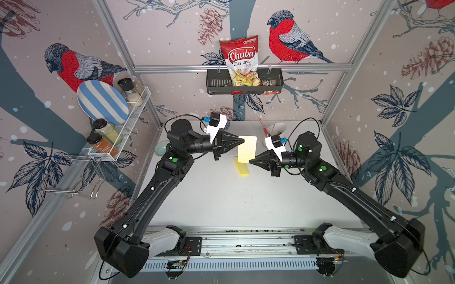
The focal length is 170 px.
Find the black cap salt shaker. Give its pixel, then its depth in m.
(135, 100), 0.847 m
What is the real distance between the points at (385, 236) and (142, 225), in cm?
61.8
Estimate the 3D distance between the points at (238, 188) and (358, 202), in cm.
57.5
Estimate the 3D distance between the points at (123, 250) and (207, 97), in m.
0.93
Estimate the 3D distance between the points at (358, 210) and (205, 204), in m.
0.67
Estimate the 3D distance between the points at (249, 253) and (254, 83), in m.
0.80
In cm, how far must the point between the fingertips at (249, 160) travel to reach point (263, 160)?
5.2
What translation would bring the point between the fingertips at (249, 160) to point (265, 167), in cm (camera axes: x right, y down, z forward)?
5.4, 2.3, -0.4
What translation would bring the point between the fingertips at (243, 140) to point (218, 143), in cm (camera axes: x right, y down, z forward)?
-7.7, 0.5, -4.8
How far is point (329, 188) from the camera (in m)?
0.50
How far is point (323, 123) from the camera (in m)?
1.26
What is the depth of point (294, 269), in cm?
70.6
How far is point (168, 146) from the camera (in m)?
0.53
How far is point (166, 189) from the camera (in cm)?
54.5
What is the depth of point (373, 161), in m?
0.84
